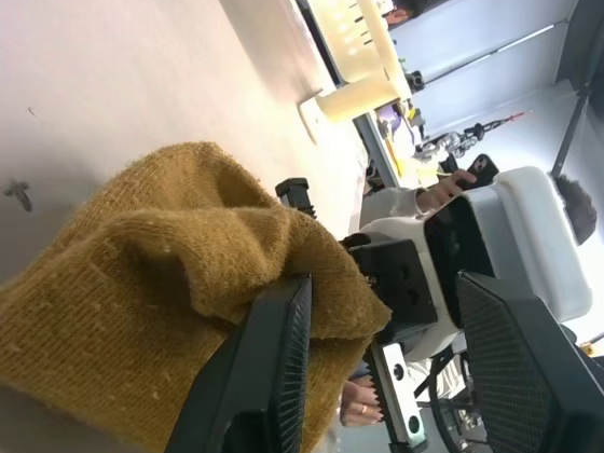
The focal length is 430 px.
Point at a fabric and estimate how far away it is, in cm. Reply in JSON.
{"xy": [113, 320], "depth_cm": 8.3}
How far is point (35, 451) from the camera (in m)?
0.089
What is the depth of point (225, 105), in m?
0.262
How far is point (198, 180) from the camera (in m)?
0.128
